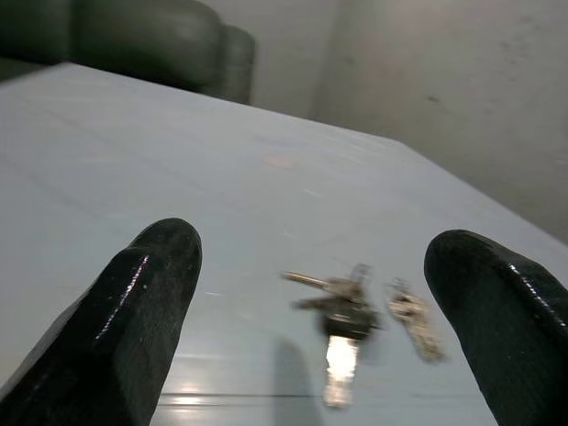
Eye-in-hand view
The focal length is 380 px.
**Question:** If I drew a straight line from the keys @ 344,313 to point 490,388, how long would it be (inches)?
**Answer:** Best guess: 6.5 in.

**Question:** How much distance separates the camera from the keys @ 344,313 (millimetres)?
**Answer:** It's roughly 239 mm from the lens.

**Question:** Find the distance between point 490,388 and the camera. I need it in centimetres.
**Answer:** The depth is 7.7 cm.

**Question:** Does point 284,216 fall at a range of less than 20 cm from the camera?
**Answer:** no

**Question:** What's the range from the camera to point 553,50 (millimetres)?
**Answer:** Point 553,50 sits about 794 mm away.

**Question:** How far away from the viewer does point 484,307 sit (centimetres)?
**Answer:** Around 7.8 cm.

